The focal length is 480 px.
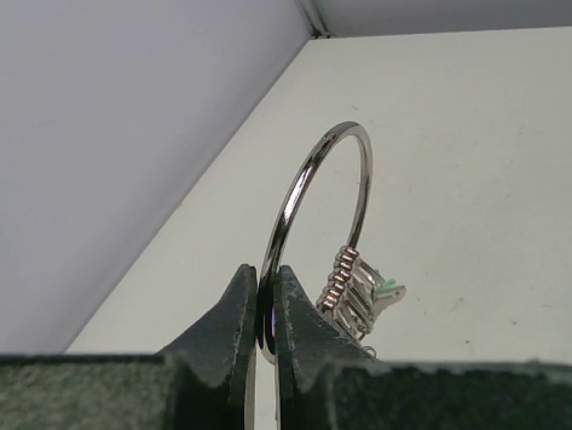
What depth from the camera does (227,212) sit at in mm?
688

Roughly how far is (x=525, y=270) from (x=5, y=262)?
2.024ft

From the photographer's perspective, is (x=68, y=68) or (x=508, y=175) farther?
(x=68, y=68)

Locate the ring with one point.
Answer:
[324, 183]

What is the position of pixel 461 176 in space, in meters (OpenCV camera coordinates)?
(0.196, -0.043, 0.537)

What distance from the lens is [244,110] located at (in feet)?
2.78

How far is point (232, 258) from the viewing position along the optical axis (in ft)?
2.05

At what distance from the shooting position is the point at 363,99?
2.310ft

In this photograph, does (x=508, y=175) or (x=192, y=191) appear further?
(x=192, y=191)

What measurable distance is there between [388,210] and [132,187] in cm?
39.6

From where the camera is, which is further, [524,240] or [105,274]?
[105,274]

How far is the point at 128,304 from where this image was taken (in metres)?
0.67

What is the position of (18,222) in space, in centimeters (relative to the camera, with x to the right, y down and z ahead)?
(-35.5, 1.0, 61.4)

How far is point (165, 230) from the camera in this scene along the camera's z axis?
0.73 meters

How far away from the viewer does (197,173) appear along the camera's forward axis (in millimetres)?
789

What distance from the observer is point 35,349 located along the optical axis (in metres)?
0.66

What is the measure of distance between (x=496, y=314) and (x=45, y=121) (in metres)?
0.58

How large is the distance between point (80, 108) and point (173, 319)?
1.036 feet
